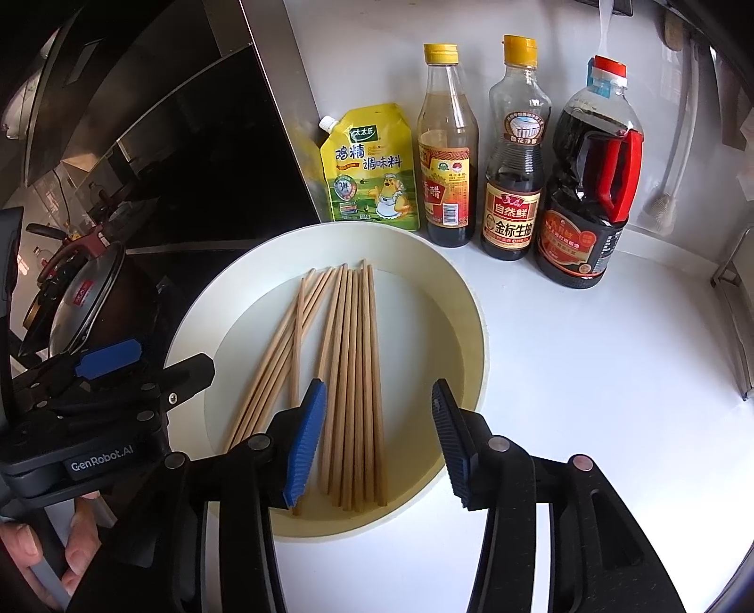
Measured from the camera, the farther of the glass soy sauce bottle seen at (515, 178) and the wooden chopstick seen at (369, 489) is the glass soy sauce bottle.
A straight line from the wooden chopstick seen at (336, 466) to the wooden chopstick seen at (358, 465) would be 2 cm long.
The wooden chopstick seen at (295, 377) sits 25 cm from the camera.
